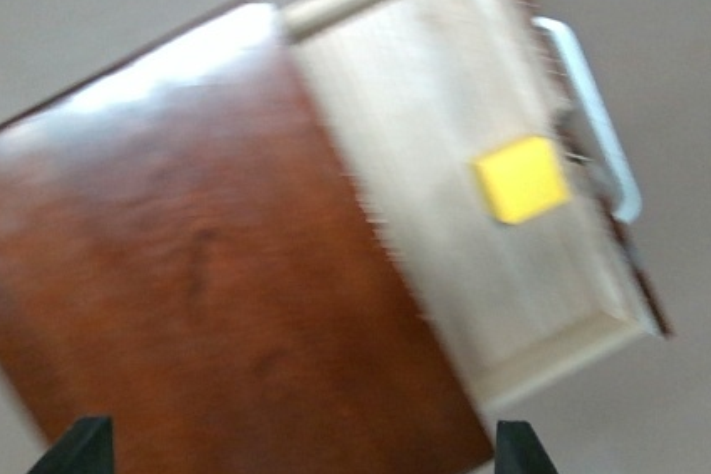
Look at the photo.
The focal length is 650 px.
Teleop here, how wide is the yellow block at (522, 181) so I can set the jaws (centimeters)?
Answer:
5.7 cm.
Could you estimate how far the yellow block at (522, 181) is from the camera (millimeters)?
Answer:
462 mm.
